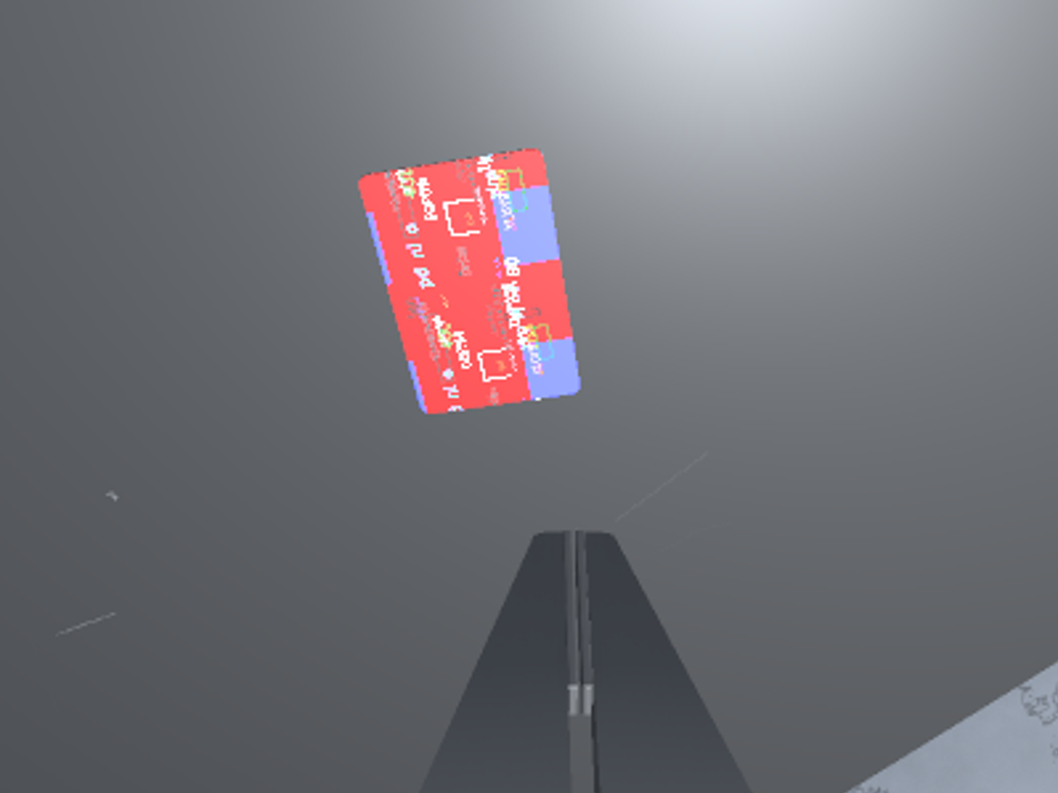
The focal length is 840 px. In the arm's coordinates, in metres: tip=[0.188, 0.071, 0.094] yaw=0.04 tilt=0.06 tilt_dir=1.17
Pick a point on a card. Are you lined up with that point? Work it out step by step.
Card: at (475, 279)
Going straight down, the gripper lands at: (550, 256)
Offset right in the picture ≈ -0.023 m
Offset up in the picture ≈ -0.008 m
Picture right, in the arm's axes = (cos(yaw), sin(yaw)) = (cos(0.04), sin(0.04)) = (0.999, 0.040)
Picture up, in the arm's axes = (-sin(yaw), cos(yaw)) = (-0.040, 0.999)
Move = offset right × picture right + offset up × picture up = -0.023 × (0.999, 0.040) + (-0.008) × (-0.040, 0.999) = (-0.023, -0.009) m
New position = tip + move = (0.188, 0.071) + (-0.023, -0.009) = (0.165, 0.062) m
Distance to move = √((-0.023)² + (-0.009)²) = 0.025 m
Lined up (within 0.02 m)? 0.025 ≥ 0.02, so no
